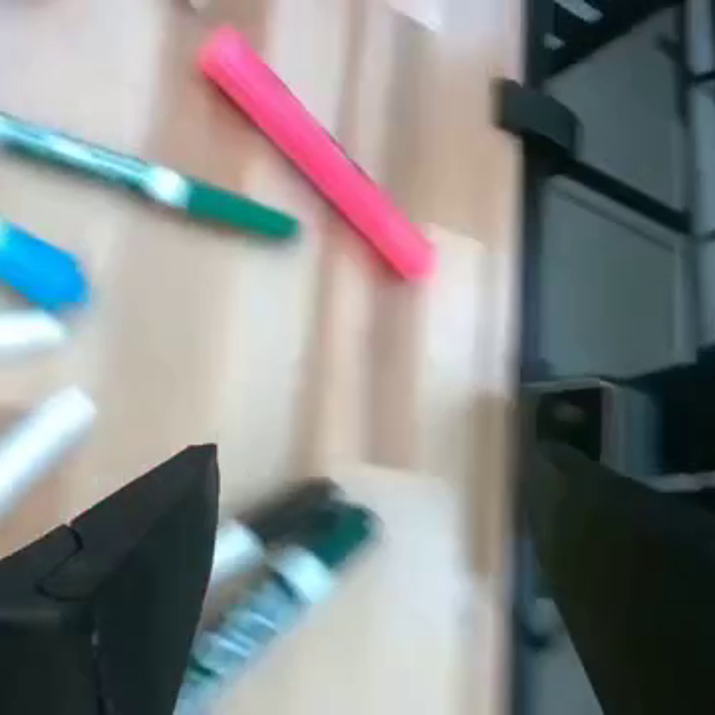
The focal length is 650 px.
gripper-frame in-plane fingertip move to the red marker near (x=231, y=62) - 43 mm left; 79 mm up
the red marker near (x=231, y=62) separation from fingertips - 187 mm
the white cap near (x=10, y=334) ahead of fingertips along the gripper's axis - 87 mm
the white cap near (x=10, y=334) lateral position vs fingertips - 102 mm left
